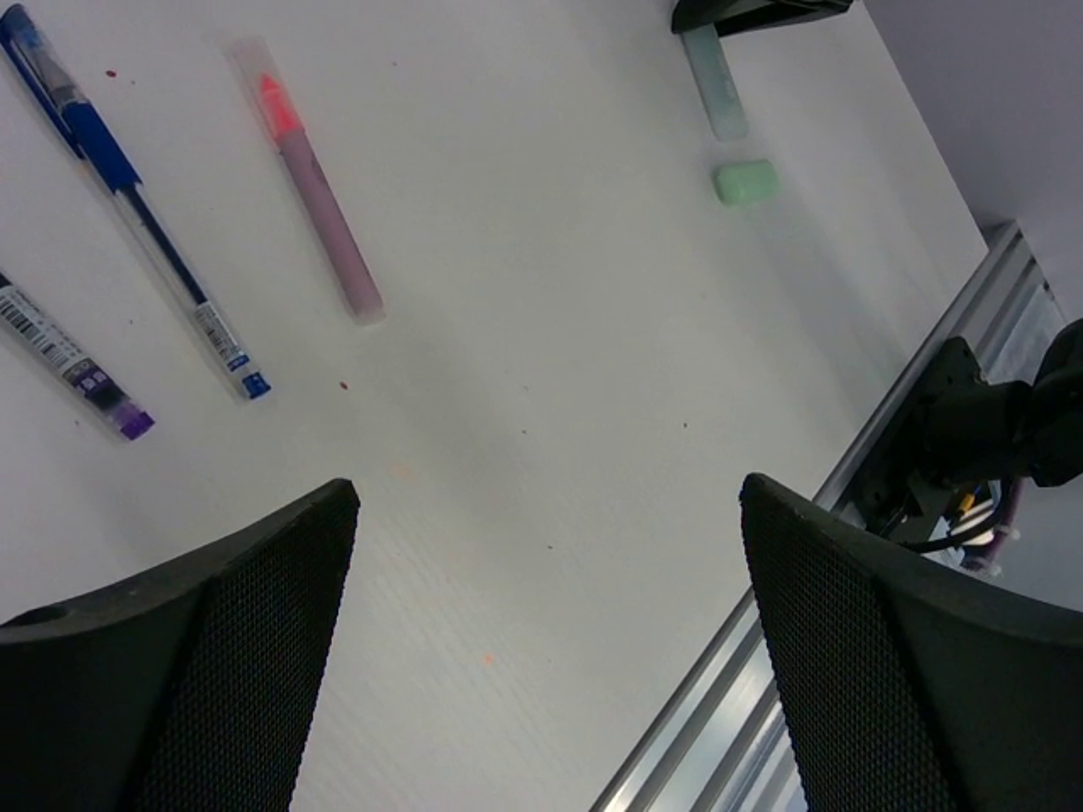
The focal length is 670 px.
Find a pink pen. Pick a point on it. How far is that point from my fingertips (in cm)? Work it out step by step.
Where the fingertips would meet: pixel (543, 491), depth ≈ 14.9 cm
Pink pen: pixel (249, 51), depth ≈ 26.3 cm
Forward = object depth - fingertip depth = 26.3 - 14.9 = 11.4 cm
Right of the fingertips ≈ -11.9 cm
Down from the fingertips ≈ -16.2 cm
Distance = √(forward² + right² + down²) = √(11.4² + (-11.9)² + (-16.2)²) = 23.1 cm
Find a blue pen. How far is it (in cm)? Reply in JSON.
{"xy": [54, 88], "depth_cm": 21.9}
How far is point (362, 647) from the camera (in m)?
0.245
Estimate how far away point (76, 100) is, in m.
0.222
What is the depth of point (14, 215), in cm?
21.2
